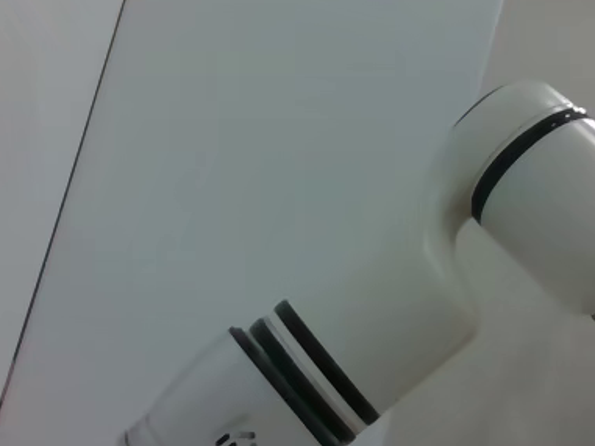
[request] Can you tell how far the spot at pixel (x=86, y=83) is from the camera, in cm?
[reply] 98.3 cm
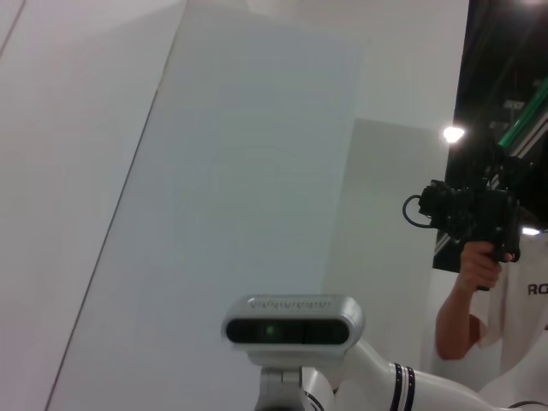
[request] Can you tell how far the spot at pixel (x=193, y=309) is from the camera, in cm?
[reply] 88.7 cm
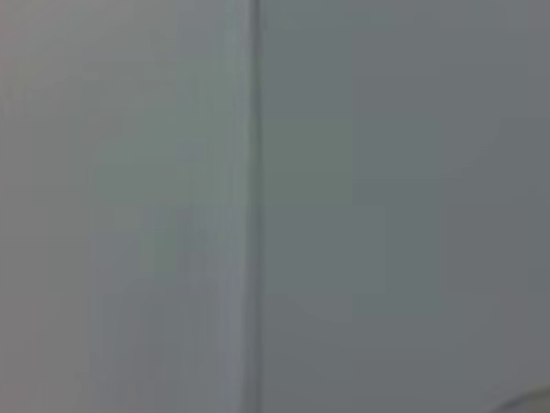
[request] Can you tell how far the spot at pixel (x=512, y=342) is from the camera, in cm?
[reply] 81.3 cm
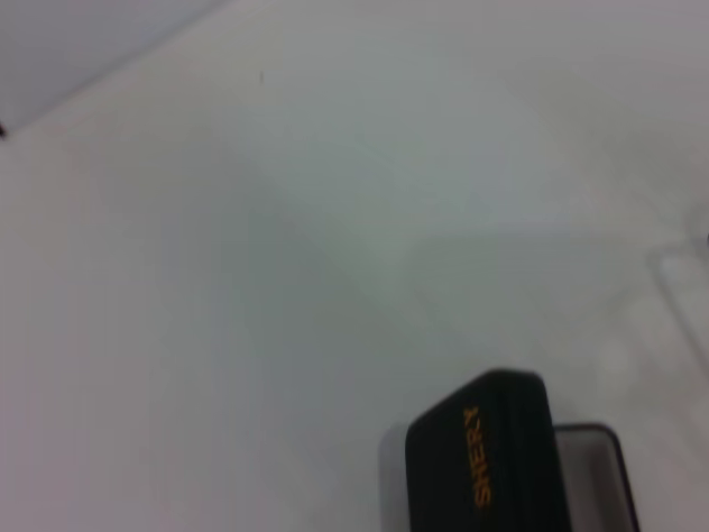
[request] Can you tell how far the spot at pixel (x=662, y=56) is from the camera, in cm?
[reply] 39.7 cm
